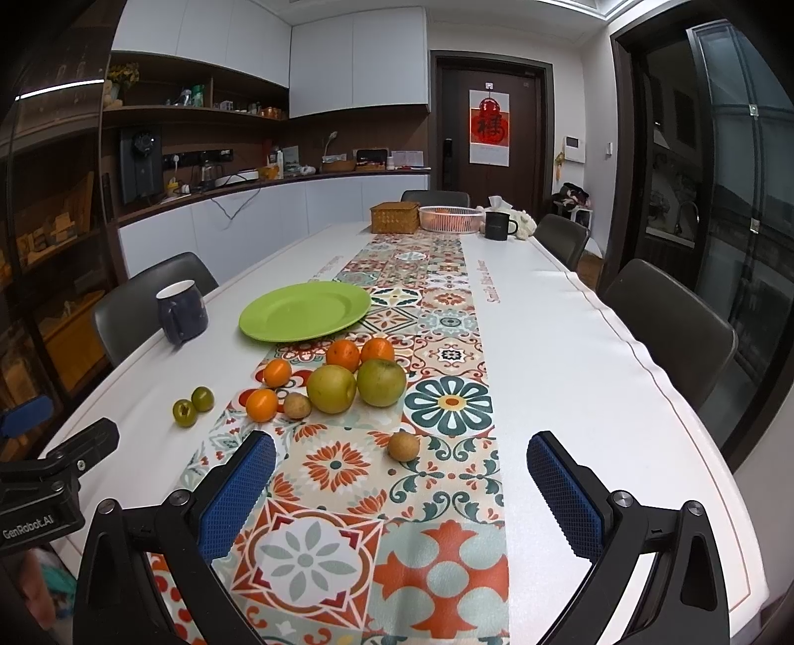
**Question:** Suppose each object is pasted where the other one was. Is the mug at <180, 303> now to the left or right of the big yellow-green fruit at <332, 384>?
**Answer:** right

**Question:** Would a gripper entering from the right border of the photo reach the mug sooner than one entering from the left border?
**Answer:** no

